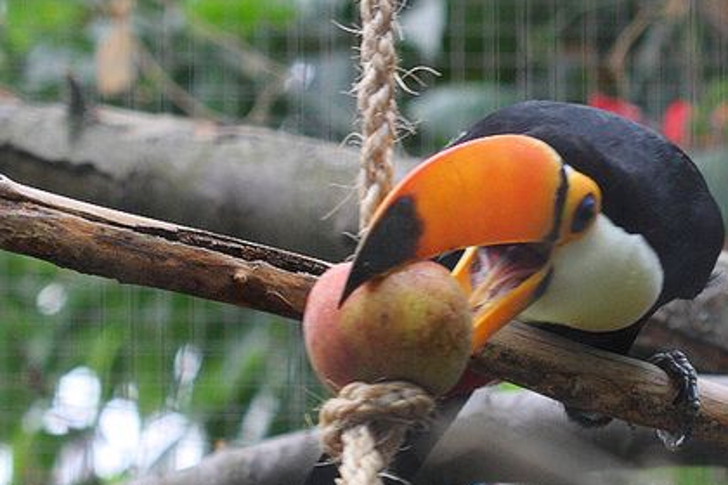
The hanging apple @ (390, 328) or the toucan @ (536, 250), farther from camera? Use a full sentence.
Between the toucan @ (536, 250) and the hanging apple @ (390, 328), the one that lies farther from the camera is the toucan.
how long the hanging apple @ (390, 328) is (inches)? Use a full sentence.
In the real world, the longest dimension of the hanging apple @ (390, 328) is about 2.8in.
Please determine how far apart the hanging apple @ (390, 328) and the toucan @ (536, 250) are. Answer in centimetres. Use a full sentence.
The estimated distance from the toucan @ (536, 250) to the hanging apple @ (390, 328) is 17.1cm.
